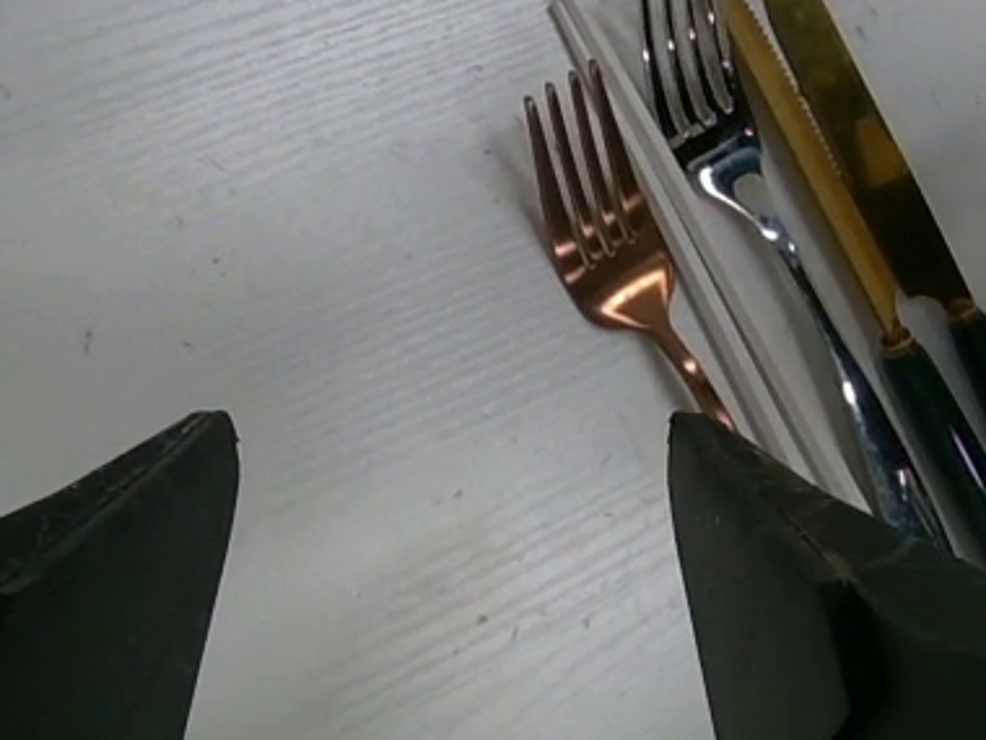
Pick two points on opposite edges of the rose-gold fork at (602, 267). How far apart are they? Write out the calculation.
Physical size ≈ 2.6 cm
Opposite edges: (564, 282), (664, 244)
Size in the image = sqrt((664 - 564)^2 + (282 - 244)^2) = 107 px
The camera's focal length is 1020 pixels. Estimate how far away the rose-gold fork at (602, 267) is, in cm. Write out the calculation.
Depth = focal length * physical size / size in the image = 1020 * 2.6 / 107 = 24.8 cm
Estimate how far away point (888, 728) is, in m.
0.07
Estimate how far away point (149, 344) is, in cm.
20.3
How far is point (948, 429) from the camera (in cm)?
26.2
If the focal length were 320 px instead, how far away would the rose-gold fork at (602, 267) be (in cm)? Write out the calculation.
Depth = focal length * physical size / size in the image = 320 * 2.6 / 107 = 7.8 cm
